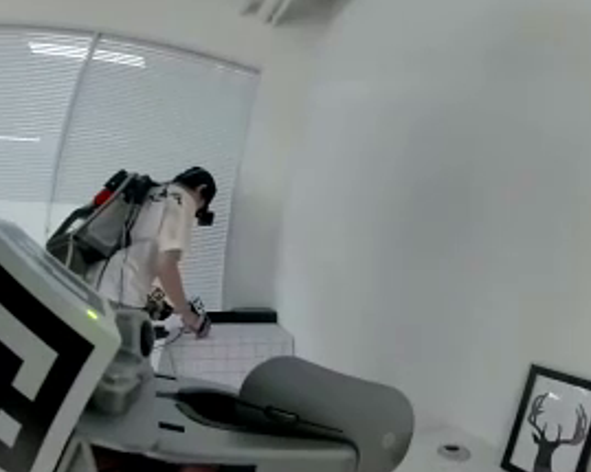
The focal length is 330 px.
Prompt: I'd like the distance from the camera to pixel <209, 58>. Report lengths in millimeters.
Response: 2288 mm.

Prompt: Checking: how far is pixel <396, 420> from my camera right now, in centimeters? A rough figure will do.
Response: 16 cm.

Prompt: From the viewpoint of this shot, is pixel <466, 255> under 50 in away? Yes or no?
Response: Yes.

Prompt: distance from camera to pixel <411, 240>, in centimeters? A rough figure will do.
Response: 86 cm.

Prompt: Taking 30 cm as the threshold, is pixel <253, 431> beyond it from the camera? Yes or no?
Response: No.

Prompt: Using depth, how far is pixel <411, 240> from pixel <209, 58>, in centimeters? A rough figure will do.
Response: 205 cm.

